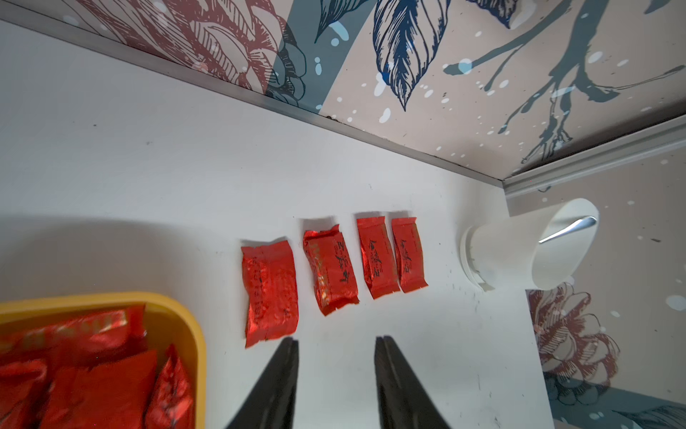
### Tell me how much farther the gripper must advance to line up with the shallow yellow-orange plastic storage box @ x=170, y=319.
Around 6.8 cm to go.

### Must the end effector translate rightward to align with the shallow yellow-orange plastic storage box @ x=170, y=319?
no

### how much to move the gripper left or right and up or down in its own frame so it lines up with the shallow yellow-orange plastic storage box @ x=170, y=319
It's 13.1 cm to the left and 6.8 cm down.

